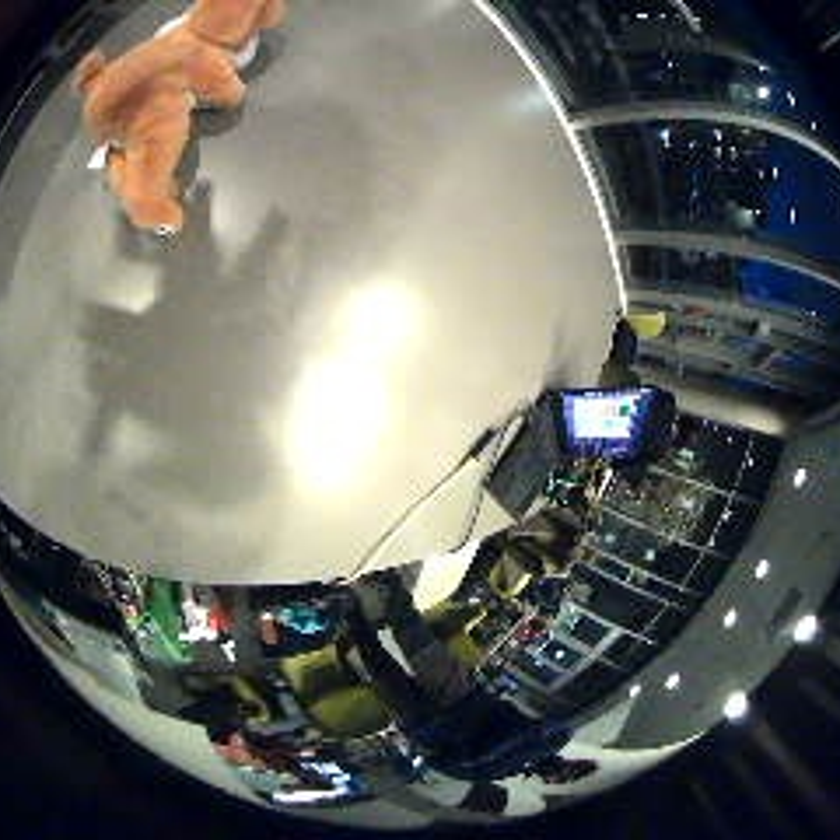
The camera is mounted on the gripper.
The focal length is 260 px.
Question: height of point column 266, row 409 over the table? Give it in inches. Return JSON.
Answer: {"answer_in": 0.0}

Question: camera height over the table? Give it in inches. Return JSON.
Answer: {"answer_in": 8.9}

